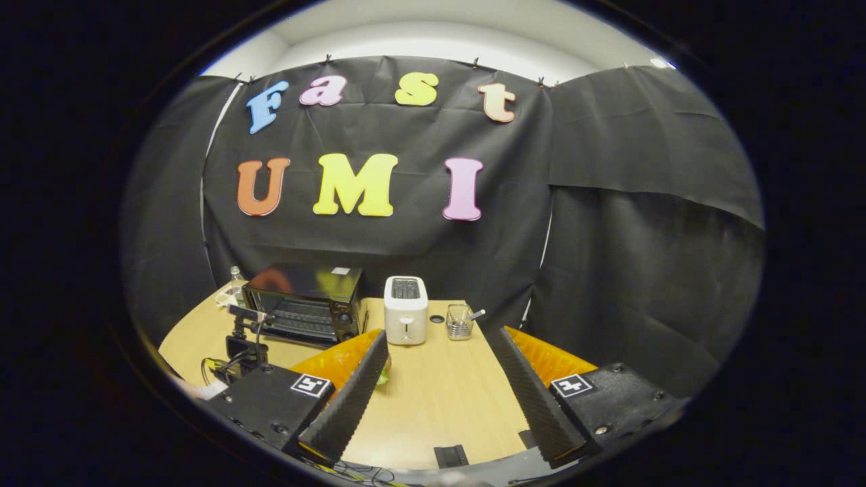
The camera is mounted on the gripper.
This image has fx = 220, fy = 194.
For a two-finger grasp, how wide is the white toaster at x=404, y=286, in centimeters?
It measures about 12cm.
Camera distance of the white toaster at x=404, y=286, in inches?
Depth: 26in.
